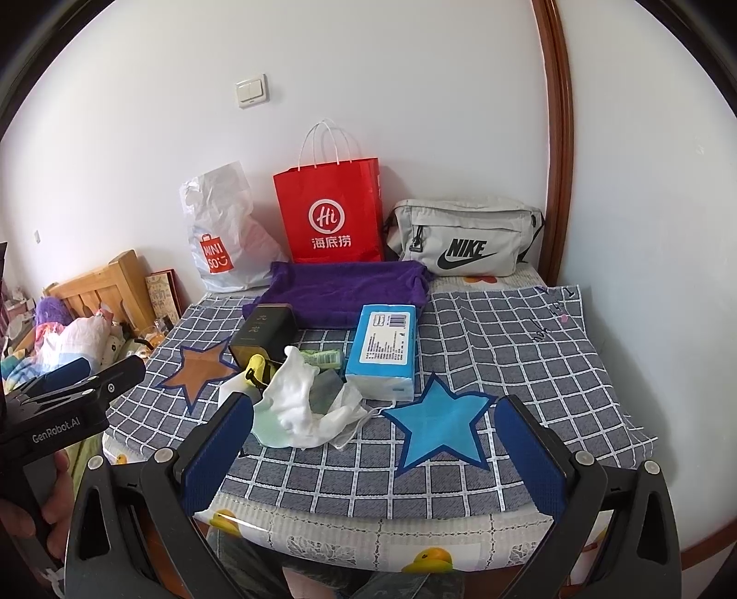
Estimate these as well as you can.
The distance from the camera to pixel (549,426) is 31.4 centimetres.
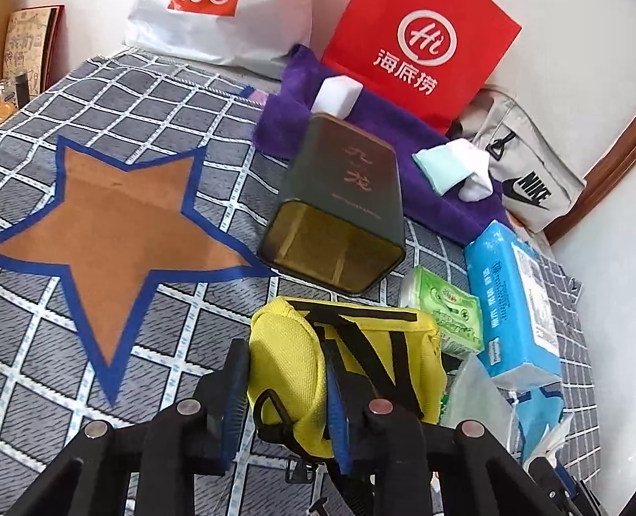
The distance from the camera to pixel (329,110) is 31.4 centimetres.
